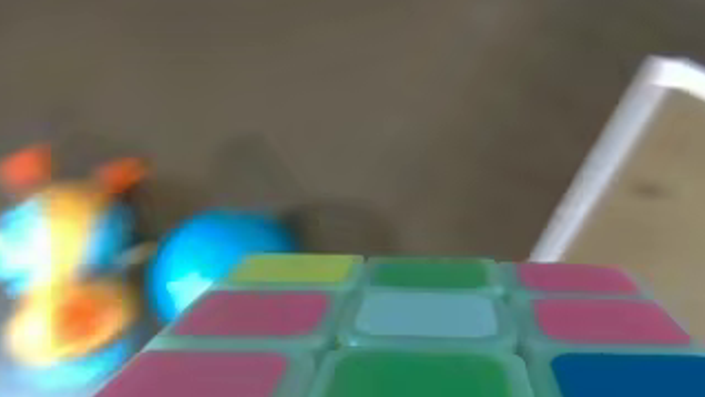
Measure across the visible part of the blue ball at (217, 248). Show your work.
Real size ≈ 6.2 cm
Opposite edges: (149, 286), (273, 217)
Size in the image = √((273 - 149)² + (286 - 217)²) = 142 px
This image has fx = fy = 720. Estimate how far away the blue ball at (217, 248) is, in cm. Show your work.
Depth = focal length × real size / size in the image = 720 × 6.2 / 142 = 31.4 cm
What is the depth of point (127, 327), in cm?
36.0
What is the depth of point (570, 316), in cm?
8.4
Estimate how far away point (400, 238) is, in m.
0.342
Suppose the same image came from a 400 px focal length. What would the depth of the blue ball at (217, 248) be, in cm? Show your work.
Depth = focal length × real size / size in the image = 400 × 6.2 / 142 = 17.5 cm
